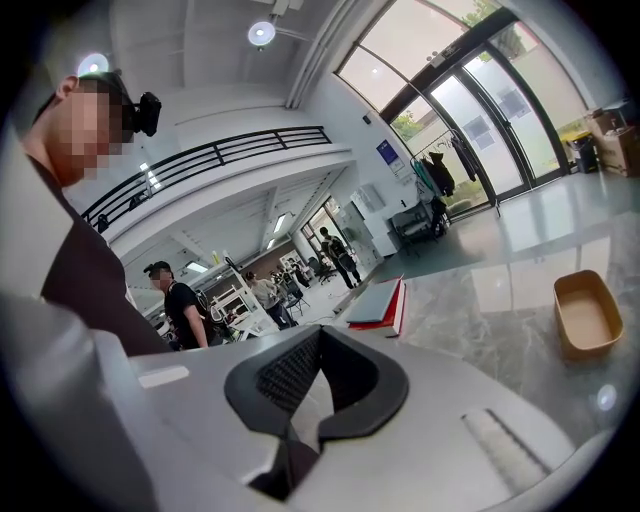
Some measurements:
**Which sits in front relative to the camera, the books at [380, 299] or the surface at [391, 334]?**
the surface at [391, 334]

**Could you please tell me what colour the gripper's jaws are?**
The gripper's jaws are black.

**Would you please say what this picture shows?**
It shows a fisheye view from a gripper over a marbled surface in a large indoor workspace, with several people around.

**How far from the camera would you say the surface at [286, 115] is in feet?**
9.7 ft

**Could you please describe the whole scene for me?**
A gripper is held over a glossy marbled surface with an open brown container and a small stack of flat, book-like items on it. A person wearing a head-mounted device stands close by on the left, and other people are further back among equipment. The room has a high ceiling, a railed upper level and tall glass doors letting in daylight.

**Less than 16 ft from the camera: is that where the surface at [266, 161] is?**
yep

